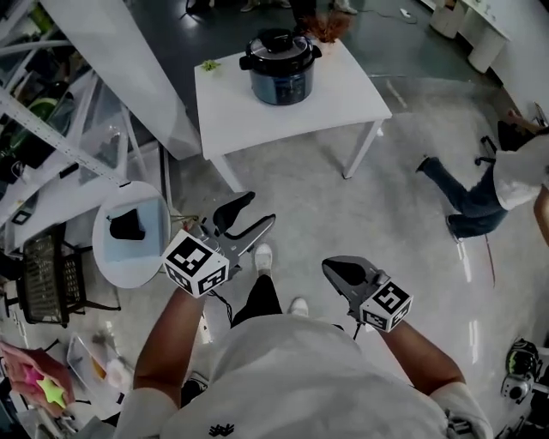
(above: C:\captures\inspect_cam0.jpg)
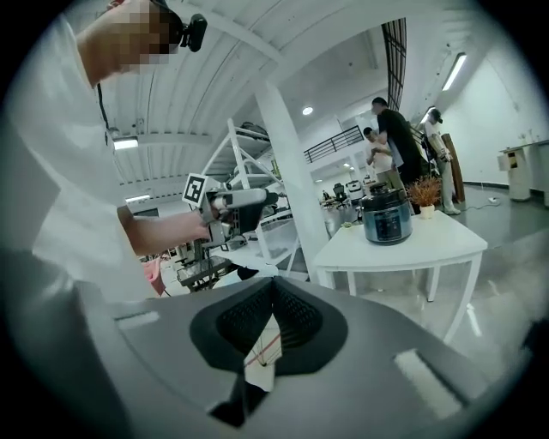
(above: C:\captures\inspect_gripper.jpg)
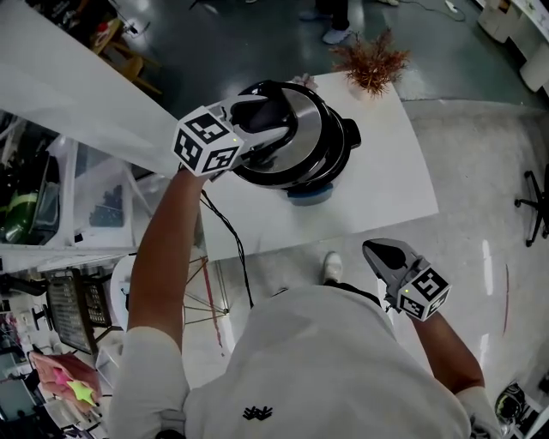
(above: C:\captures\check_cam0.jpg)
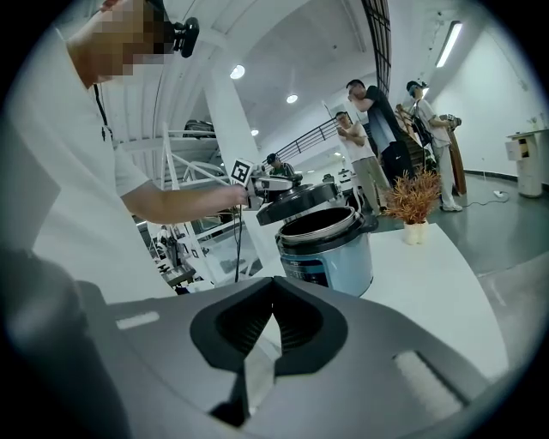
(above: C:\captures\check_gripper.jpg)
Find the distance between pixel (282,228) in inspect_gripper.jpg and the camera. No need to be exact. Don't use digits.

one hundred thirty-three centimetres

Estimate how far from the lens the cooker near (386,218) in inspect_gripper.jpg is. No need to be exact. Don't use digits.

forty-seven centimetres

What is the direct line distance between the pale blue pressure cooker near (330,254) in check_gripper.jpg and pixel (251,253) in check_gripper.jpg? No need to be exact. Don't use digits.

one hundred twelve centimetres

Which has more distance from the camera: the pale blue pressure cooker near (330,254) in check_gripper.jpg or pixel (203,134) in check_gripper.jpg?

pixel (203,134) in check_gripper.jpg

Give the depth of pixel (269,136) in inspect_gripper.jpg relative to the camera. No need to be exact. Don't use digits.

one hundred thirty-two centimetres

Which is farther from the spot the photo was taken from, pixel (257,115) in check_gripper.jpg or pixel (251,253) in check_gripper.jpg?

pixel (257,115) in check_gripper.jpg

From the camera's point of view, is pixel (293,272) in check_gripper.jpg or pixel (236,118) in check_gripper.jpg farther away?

pixel (236,118) in check_gripper.jpg

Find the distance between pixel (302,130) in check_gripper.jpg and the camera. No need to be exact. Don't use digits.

five hundred seventy-eight centimetres

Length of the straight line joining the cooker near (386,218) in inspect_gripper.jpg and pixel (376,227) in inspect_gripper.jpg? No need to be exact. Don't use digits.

six centimetres

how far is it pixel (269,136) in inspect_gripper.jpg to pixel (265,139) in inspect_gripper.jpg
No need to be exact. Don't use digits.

nine centimetres

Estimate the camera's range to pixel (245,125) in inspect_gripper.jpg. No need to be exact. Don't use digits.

one hundred twenty-two centimetres

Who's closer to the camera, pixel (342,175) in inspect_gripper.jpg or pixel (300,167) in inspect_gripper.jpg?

pixel (300,167) in inspect_gripper.jpg

